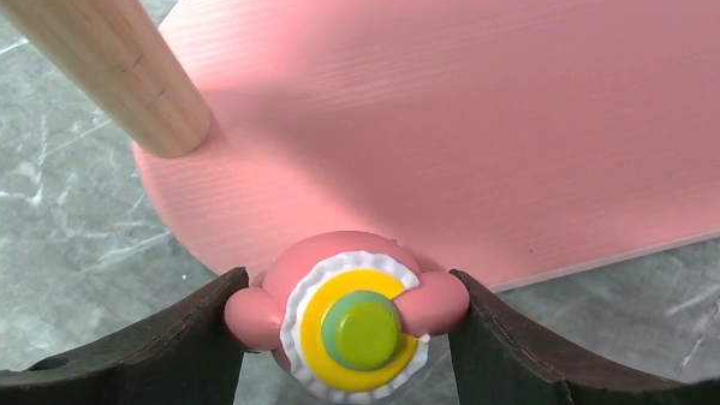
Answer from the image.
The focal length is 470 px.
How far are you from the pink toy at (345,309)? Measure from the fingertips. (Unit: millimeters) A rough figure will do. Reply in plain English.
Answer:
Straight-line range from the fingertips to the pink toy at (345,309): 55 mm.
